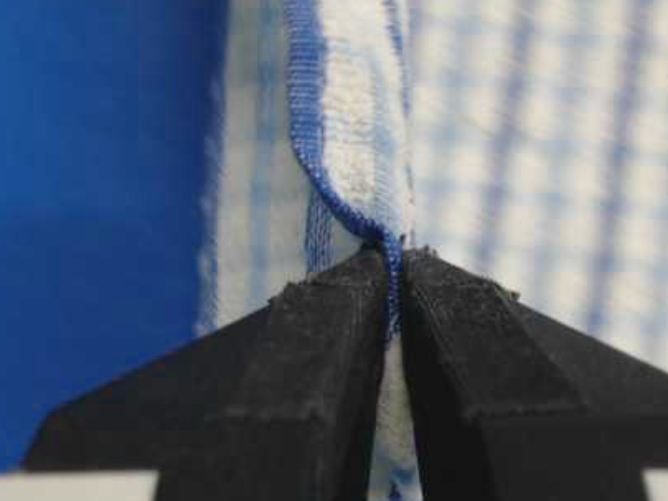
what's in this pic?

A close-up of two black gripper fingers pinching the blue edge of a white and blue checked cloth.

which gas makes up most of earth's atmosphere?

nitrogen

Compute the depth of the blue towel near 607,96 in camera coordinates.

239 mm.

Can you tell if pixel 541,159 is more than 500 mm away from the camera?

No.

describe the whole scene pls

Black gripper fingers come in from the bottom and meet around a blue edge of a checked cloth. The cloth is white with light and darker blue lines, and part of it looks folded. A plain blue surface fills the left side.

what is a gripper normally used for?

It's used to grab and hold objects so they can be moved.

Please report the distance between the lens and pixel 45,399.

233 mm.

